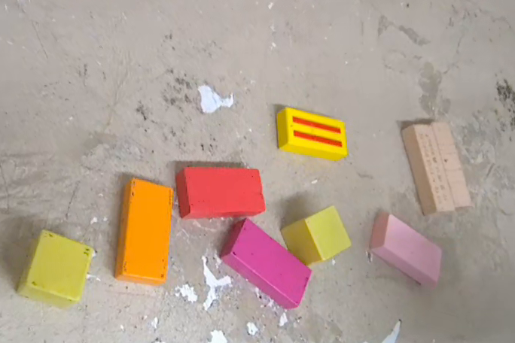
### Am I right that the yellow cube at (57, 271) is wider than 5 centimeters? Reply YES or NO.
NO

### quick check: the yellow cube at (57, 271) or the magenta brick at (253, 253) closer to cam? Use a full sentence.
Of the yellow cube at (57, 271) and the magenta brick at (253, 253), the camera is closer to the yellow cube.

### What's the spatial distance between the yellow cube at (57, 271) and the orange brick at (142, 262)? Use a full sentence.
The distance of the yellow cube at (57, 271) from the orange brick at (142, 262) is about 5.6 centimeters.

